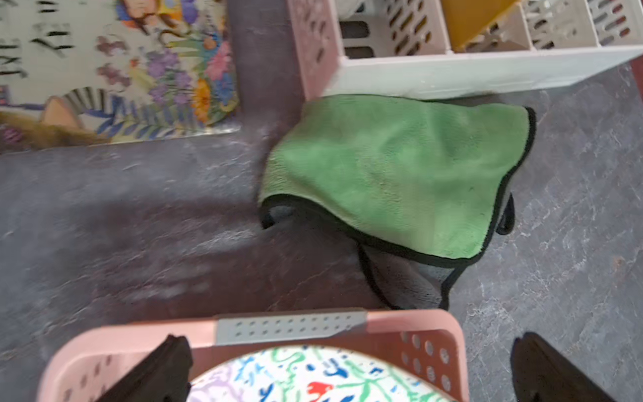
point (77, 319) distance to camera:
233 mm
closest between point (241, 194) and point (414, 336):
Point (414, 336)
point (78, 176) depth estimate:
238 mm
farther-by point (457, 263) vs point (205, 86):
44 mm
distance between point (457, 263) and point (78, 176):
296 mm
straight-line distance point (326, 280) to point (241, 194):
92 mm
